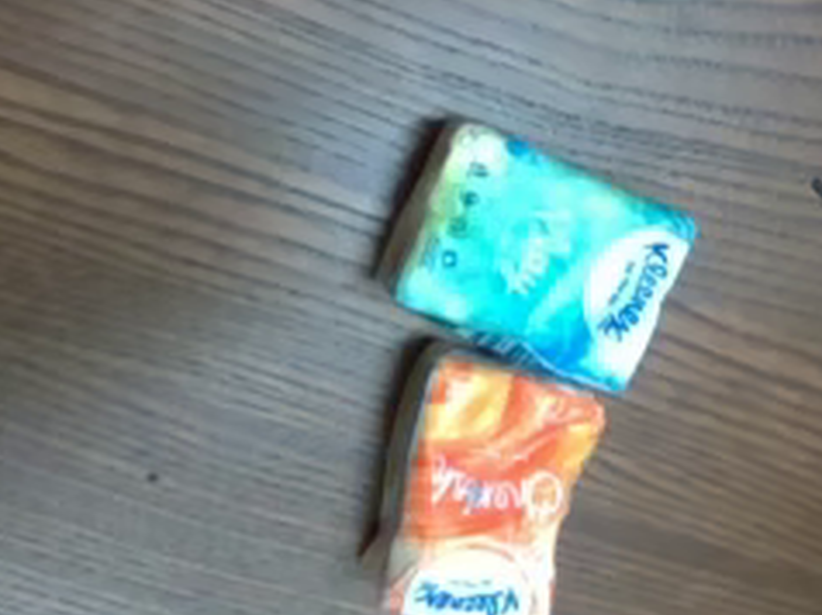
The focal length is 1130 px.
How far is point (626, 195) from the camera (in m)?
0.305
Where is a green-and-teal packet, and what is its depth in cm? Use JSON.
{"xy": [533, 257], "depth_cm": 30.2}
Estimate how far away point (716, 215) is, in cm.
34.0
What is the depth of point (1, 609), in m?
0.322
